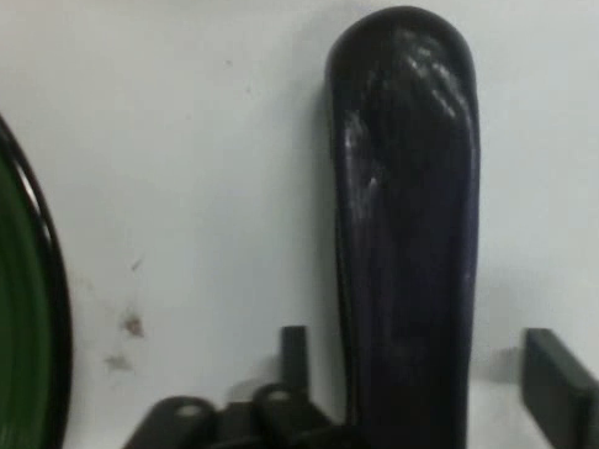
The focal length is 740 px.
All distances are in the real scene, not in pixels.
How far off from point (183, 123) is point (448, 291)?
0.317ft

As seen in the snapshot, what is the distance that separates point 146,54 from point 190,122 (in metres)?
0.024

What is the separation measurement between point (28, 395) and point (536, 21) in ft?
0.608

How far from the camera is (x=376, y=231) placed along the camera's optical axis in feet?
0.619

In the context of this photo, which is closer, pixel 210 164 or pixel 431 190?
pixel 431 190

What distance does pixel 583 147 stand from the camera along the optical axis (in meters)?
0.220

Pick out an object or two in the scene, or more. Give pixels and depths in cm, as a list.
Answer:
- eggplant [406,216]: 18.9 cm

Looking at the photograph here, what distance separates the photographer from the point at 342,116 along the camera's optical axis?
0.189 meters

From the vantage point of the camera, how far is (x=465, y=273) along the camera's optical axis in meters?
0.190

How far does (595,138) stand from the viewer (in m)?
0.220

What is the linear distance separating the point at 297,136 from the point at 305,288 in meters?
0.045

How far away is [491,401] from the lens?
0.705 feet

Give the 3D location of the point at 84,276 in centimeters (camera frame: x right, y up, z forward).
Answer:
(-6.5, -1.6, 22.6)

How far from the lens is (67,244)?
0.226 m

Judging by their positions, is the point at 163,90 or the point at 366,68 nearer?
the point at 366,68

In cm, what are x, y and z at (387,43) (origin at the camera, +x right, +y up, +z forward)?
(2.2, 4.6, 18.9)

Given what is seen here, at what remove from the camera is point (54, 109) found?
0.230m
